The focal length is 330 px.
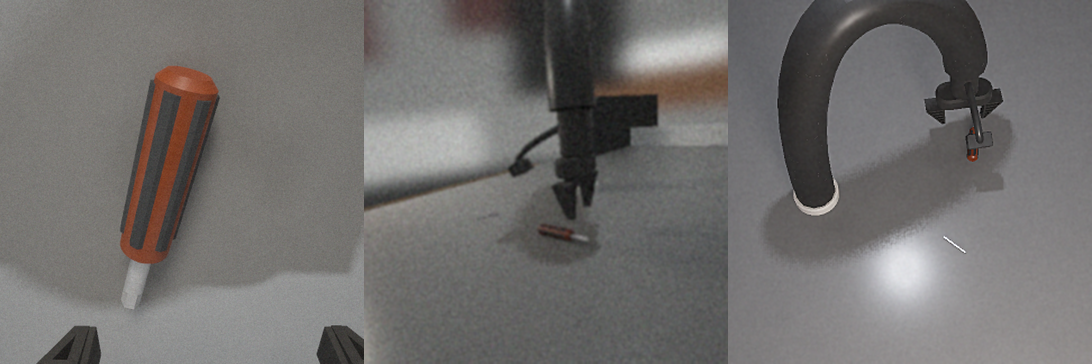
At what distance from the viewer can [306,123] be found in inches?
4.82

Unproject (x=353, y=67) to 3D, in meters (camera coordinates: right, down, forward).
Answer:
(0.057, -0.039, 0.112)

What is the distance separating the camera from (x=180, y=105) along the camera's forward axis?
0.098 meters

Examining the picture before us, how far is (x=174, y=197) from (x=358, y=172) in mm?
74

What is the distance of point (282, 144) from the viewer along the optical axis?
0.415 feet

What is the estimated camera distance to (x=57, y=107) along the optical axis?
4.79 inches

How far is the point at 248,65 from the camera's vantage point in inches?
4.43

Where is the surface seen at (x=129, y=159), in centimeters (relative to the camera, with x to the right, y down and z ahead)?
(-2.1, -0.9, 13.2)

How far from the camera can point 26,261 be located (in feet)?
0.527

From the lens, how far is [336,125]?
0.401 feet

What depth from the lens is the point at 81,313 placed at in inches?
7.01

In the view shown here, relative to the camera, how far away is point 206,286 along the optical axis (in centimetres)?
16.5

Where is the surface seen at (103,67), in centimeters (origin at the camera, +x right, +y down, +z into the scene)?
(-2.7, -4.0, 11.4)

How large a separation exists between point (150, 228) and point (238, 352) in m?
0.113
